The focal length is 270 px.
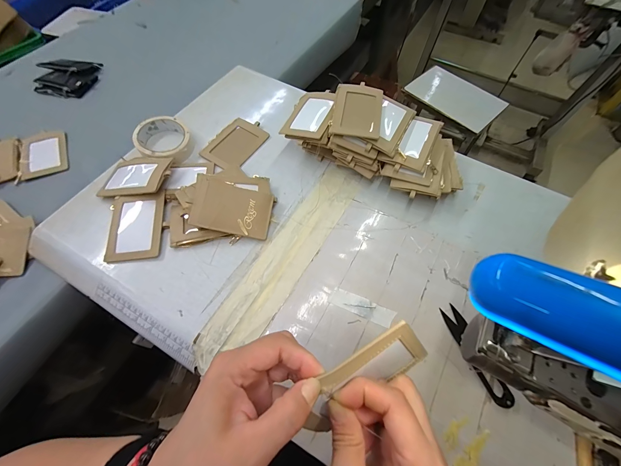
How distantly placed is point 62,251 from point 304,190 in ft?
1.22

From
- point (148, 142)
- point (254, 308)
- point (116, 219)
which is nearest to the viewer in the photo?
point (254, 308)

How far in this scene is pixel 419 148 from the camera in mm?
419

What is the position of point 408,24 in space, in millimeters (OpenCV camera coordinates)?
(531, -1129, 1474)

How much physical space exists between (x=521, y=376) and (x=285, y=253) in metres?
0.28

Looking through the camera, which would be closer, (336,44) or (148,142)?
(148,142)

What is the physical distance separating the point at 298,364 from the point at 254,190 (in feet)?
0.96

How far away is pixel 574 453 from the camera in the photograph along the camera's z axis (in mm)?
294

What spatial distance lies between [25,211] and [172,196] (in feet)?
0.91

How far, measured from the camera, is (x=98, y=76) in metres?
0.65

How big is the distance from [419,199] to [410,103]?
74.5cm

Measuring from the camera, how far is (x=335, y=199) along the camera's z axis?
44.3cm

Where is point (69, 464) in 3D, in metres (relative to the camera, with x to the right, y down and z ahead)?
(-0.201, 0.193, 0.226)

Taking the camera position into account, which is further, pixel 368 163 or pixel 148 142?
pixel 148 142

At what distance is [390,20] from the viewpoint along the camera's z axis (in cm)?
135.1

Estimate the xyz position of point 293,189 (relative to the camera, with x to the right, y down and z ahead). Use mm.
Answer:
(-29, -73, 454)

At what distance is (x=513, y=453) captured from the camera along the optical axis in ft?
0.97

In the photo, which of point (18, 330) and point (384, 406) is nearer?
point (384, 406)

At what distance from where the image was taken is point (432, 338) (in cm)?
34.8

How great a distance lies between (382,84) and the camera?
1.16m

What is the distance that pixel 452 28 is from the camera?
1.92 m

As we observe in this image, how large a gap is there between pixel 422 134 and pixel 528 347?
1.101 ft

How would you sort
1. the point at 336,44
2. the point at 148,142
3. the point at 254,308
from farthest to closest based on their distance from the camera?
1. the point at 336,44
2. the point at 148,142
3. the point at 254,308
